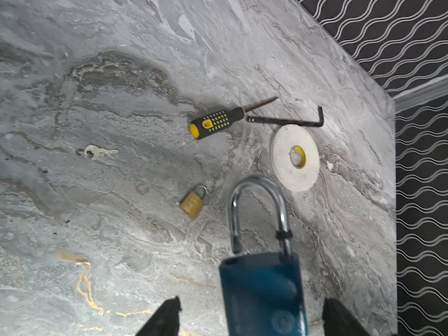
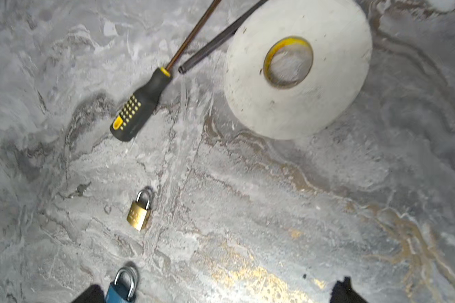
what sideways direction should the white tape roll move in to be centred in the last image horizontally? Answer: Left
